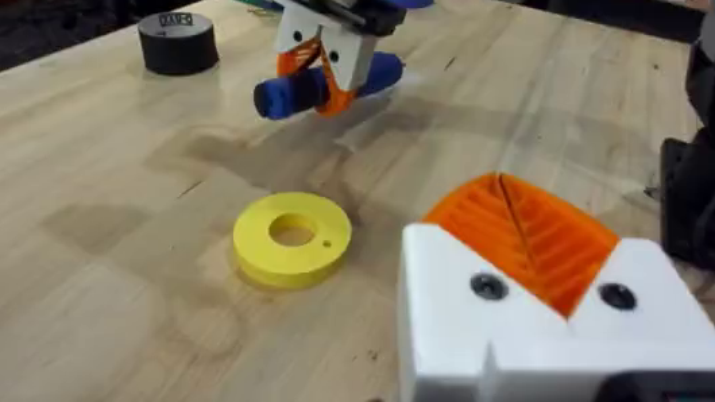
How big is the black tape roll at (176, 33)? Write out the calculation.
Real span ≈ 8.1 cm
Edge pixels: (141, 49), (213, 37)
Span in the image = √((213 - 141)² + (49 - 37)²) = 73 px
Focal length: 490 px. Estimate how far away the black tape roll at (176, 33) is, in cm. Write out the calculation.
Distance = focal length · real span / span in the image = 490 · 8.1 / 73 = 54.4 cm
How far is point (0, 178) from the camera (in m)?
0.407
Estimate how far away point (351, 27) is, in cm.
41.3
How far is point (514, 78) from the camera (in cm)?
66.3
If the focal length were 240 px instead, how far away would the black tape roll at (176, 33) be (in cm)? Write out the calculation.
Distance = focal length · real span / span in the image = 240 · 8.1 / 73 = 26.6 cm
